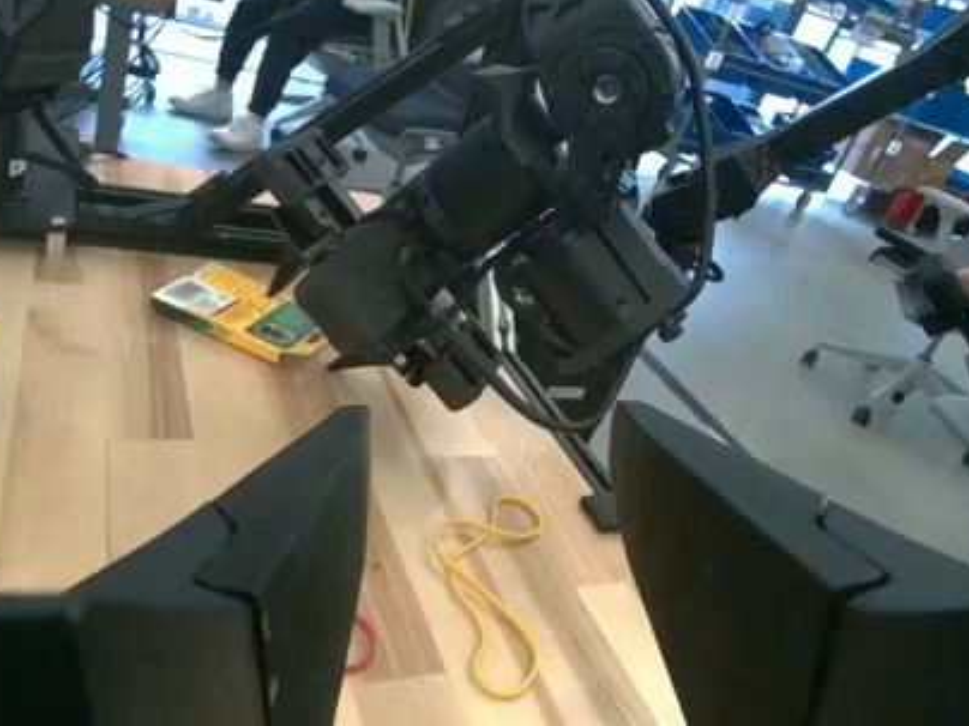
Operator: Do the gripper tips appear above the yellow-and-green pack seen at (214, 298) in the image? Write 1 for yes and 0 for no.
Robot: 0
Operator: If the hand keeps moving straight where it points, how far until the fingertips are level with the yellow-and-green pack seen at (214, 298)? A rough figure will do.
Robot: 40cm
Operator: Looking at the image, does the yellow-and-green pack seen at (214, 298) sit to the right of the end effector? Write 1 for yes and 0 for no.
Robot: 0
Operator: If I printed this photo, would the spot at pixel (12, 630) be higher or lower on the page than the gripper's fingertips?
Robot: lower
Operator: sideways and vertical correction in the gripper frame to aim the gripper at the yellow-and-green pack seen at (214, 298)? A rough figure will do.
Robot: left: 16cm, down: 12cm
